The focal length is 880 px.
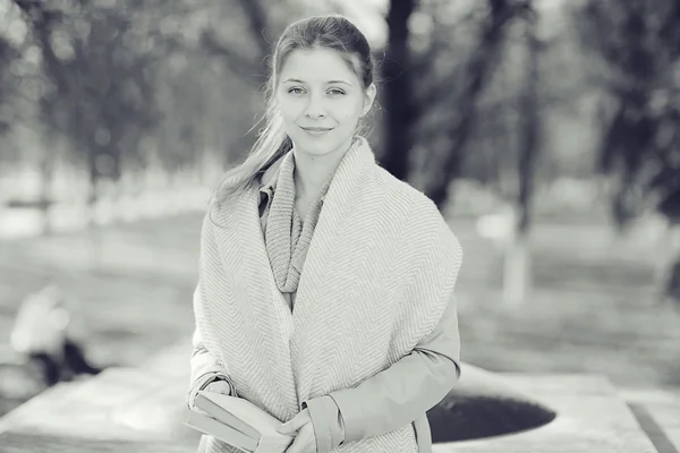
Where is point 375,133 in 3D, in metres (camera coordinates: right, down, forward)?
(0.22, -0.57, 5.37)

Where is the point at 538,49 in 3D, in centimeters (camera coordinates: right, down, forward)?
(172, -153, 763)

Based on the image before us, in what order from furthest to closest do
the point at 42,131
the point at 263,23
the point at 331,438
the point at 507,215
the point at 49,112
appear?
the point at 507,215, the point at 42,131, the point at 49,112, the point at 263,23, the point at 331,438

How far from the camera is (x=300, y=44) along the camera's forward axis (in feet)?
5.45

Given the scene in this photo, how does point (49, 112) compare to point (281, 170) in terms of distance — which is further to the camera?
point (49, 112)

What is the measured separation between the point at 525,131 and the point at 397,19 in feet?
12.2

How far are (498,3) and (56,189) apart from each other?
1879 centimetres

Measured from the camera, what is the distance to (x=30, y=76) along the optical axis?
6070mm

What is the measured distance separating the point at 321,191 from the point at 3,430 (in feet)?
7.04

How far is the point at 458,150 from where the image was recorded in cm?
555

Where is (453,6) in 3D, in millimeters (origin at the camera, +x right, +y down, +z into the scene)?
(820, -1587, 6363)

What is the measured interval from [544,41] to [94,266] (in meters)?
6.83

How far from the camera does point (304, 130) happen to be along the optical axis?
1.68 metres

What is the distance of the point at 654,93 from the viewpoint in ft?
21.0

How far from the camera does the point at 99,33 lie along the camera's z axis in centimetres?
661

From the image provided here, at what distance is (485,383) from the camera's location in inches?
139

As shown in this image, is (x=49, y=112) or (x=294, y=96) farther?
(x=49, y=112)

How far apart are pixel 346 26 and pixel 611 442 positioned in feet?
6.70

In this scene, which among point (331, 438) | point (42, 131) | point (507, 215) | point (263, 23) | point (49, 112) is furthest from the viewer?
point (507, 215)

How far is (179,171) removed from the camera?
13695 millimetres

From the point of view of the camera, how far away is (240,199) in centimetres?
175

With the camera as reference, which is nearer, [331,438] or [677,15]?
[331,438]

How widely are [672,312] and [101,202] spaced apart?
843cm
